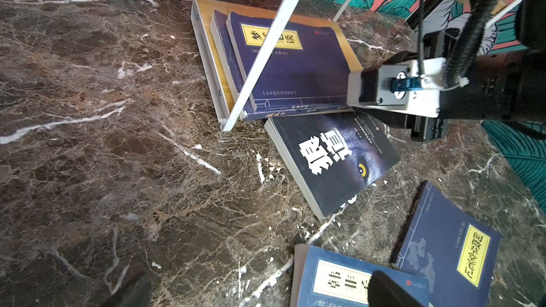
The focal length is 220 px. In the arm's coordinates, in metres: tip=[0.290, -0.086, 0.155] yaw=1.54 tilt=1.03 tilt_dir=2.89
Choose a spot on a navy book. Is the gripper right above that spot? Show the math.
Navy book: pixel (447, 246)
Where the gripper would land: (203, 290)
Error right in the picture ≈ 0.361 m
Error up in the picture ≈ 0.054 m
Picture right, in the arm's axes = (cos(yaw), sin(yaw)) = (cos(1.54), sin(1.54)) = (0.031, 1.000)
Picture up, in the arm's axes = (-sin(yaw), cos(yaw)) = (-1.000, 0.031)
Move = error right × picture right + error up × picture up = 0.361 × (0.031, 1.000) + 0.054 × (-1.000, 0.031) = (-0.043, 0.363) m
New position = tip + move = (0.290, -0.086) + (-0.043, 0.363) = (0.247, 0.277) m
Length of the move = √((-0.043)² + 0.363²) = 0.366 m
Lined up (within 0.02 m)? 0.366 ≥ 0.02, so no
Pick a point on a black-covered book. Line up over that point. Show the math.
Black-covered book: pixel (337, 153)
Where the gripper would land: (203, 290)
Error right in the picture ≈ 0.176 m
Error up in the picture ≈ 0.167 m
Picture right, in the arm's axes = (cos(yaw), sin(yaw)) = (cos(1.54), sin(1.54)) = (0.031, 1.000)
Picture up, in the arm's axes = (-sin(yaw), cos(yaw)) = (-1.000, 0.031)
Move = error right × picture right + error up × picture up = 0.176 × (0.031, 1.000) + 0.167 × (-1.000, 0.031) = (-0.162, 0.181) m
New position = tip + move = (0.290, -0.086) + (-0.162, 0.181) = (0.128, 0.095) m
Length of the move = √((-0.162)² + 0.181²) = 0.243 m
Lined up before moving (within 0.02 m)? 0.243 ≥ 0.02, so no
